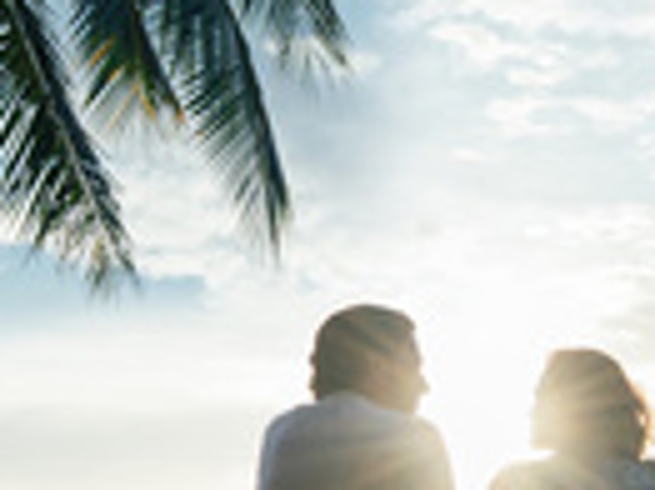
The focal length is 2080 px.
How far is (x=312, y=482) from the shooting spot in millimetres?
6381

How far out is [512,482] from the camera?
6410mm

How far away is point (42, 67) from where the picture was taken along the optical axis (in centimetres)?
1487

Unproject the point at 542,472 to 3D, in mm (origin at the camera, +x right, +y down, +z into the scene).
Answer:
(668, 706, 6374)

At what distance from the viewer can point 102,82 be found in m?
13.3

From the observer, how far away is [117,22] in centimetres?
1307

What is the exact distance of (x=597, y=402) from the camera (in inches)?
252

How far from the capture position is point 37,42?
49.7ft

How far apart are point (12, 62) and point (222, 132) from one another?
7.06 feet

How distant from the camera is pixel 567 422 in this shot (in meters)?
6.42

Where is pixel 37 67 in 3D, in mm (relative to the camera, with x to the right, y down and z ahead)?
(-2013, -1232, 14805)

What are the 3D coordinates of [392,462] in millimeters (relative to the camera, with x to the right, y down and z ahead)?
(200, 662, 6273)

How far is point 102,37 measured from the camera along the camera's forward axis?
13139 mm

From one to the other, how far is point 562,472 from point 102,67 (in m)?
7.40
